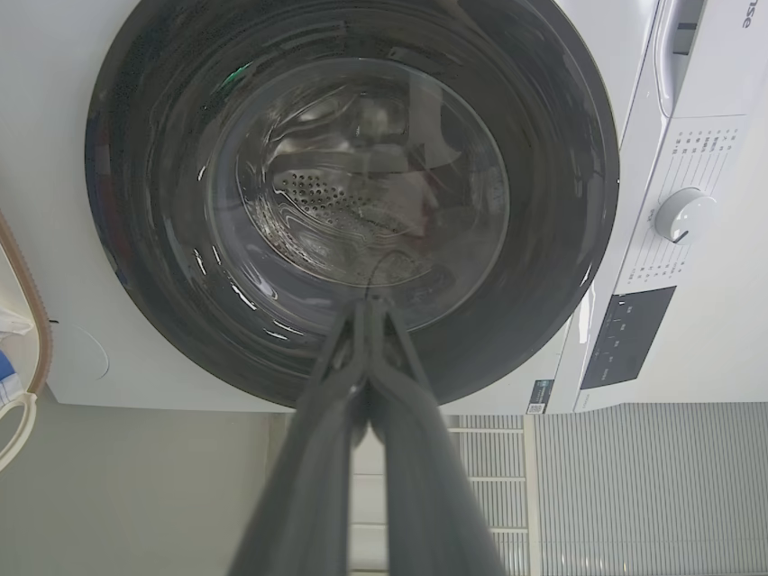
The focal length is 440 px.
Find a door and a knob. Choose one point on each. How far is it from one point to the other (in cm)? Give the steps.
Door: at (156, 267), depth ≈ 44.1 cm
Knob: at (683, 215), depth ≈ 44.0 cm
Difference across the image ≈ 53.6 cm
Depth difference = 44.1 − 44.0 = 0.1 cm
Straight-line distance = √(difference across the image² + depth difference²) = √(53.6² + 0.1²) = 53.6 cm
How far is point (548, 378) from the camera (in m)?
0.574
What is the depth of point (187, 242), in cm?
44.0
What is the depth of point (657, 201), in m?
0.442
